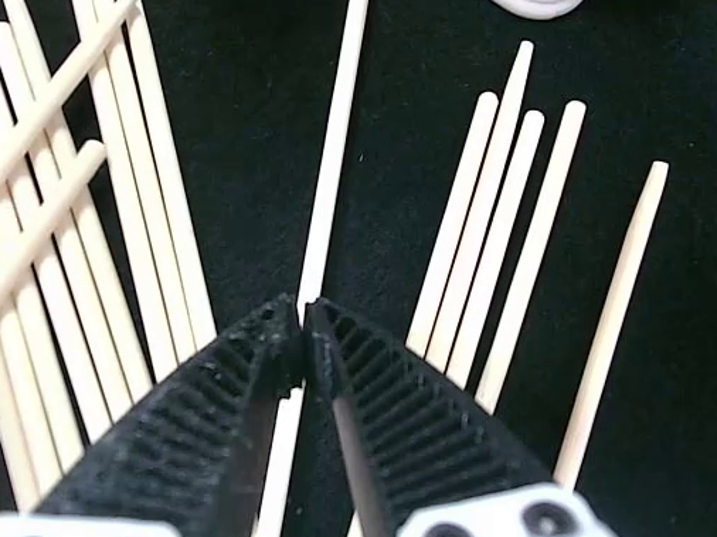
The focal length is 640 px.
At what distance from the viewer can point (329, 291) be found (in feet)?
0.572

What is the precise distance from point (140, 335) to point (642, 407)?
0.135m

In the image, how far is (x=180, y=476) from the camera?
0.085 meters

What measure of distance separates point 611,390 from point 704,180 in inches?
2.69

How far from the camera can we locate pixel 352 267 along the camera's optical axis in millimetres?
176

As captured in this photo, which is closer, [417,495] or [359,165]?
[417,495]

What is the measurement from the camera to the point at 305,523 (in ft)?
0.544

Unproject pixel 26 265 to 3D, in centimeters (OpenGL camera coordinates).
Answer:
(-8.5, 0.1, -16.4)

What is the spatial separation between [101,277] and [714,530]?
0.574ft

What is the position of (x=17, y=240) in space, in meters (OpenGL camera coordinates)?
(-0.087, 0.007, -0.163)

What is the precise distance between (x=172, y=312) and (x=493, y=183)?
0.309ft

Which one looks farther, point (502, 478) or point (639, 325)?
point (639, 325)

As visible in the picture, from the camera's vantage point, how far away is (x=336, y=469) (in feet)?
0.553

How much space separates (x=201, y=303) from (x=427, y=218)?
6.5 centimetres

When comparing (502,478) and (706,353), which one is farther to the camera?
(706,353)

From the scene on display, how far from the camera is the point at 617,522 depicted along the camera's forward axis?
6.87 inches

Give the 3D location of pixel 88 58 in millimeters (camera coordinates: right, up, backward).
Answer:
(-73, 56, -170)

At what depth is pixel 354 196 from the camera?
0.178 meters

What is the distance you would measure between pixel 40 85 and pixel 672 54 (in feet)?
0.600

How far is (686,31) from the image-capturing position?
0.196 m

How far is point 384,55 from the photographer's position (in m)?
0.184
